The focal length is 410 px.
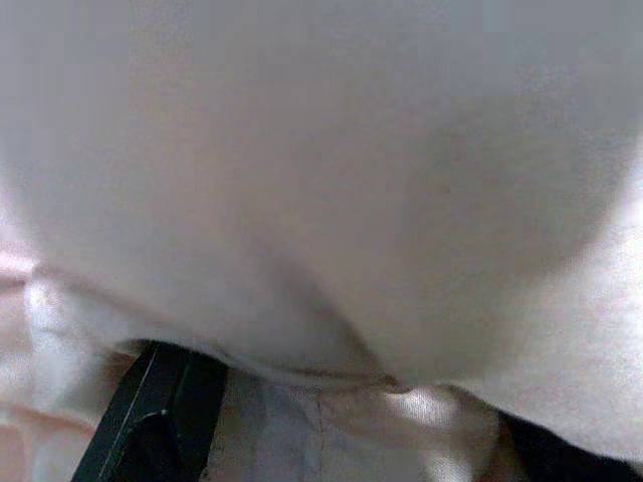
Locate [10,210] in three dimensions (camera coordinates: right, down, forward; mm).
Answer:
(-53, -4, 69)

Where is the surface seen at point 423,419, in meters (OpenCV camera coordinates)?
(0.019, 0.034, 0.075)

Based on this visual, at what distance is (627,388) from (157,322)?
0.072 meters

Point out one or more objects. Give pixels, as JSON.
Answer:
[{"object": "pillow cloth", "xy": [322, 201]}]

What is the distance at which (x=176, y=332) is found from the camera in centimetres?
7.2

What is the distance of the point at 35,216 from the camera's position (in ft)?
0.222

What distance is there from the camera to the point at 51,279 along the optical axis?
0.077m

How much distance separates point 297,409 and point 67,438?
51mm

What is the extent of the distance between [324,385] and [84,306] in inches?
1.84

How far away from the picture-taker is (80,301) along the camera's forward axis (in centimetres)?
7.6

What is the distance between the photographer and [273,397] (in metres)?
0.077

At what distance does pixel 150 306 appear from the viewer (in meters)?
0.070

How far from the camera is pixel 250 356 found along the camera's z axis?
7.2 cm

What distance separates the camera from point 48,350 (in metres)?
0.080

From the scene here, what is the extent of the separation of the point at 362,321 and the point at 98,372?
5.3cm
